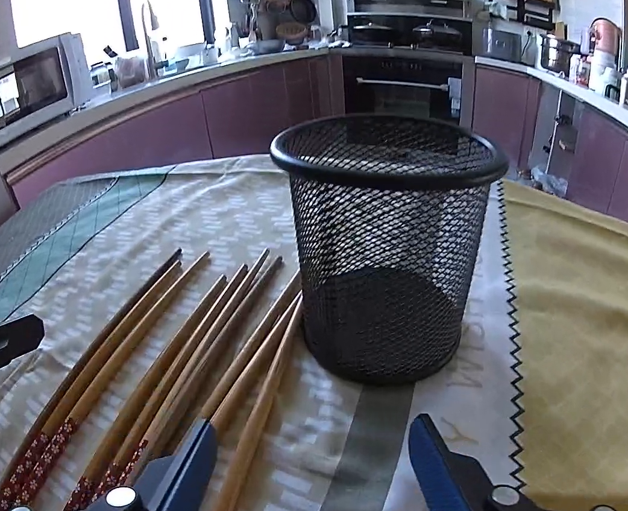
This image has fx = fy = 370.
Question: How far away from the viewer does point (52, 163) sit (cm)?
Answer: 65.9 cm

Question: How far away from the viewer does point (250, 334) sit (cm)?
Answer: 18.7 cm

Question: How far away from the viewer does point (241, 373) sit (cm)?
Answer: 16.4 cm

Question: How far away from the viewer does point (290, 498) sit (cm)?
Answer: 11.4 cm

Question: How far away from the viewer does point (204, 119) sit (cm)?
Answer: 118.9 cm

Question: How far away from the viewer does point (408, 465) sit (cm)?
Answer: 11.9 cm

